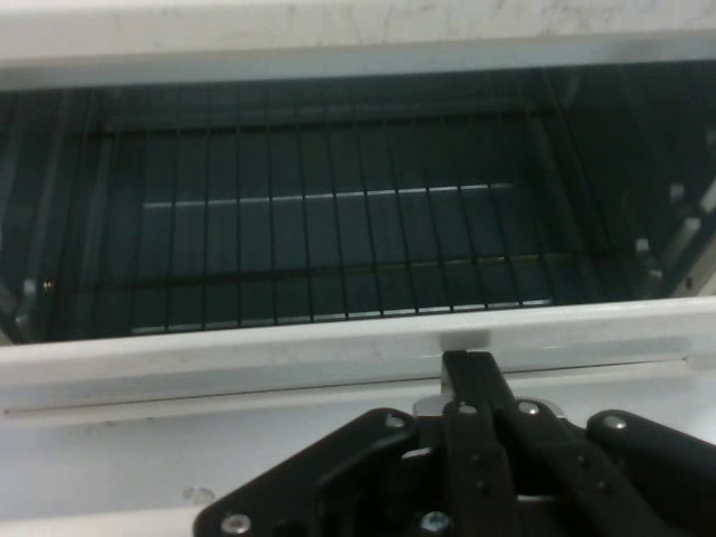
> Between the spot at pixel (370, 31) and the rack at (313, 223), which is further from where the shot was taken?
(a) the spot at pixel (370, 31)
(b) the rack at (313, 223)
b
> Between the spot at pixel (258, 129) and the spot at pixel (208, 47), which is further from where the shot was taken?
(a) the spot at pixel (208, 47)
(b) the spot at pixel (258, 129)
b
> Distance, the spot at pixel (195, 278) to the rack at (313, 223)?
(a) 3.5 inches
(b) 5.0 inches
a
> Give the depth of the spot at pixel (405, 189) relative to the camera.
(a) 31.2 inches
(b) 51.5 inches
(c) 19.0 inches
c
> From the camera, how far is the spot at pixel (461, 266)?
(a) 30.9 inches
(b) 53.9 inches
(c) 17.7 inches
c
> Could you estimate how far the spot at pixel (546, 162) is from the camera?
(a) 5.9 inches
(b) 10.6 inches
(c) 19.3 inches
c
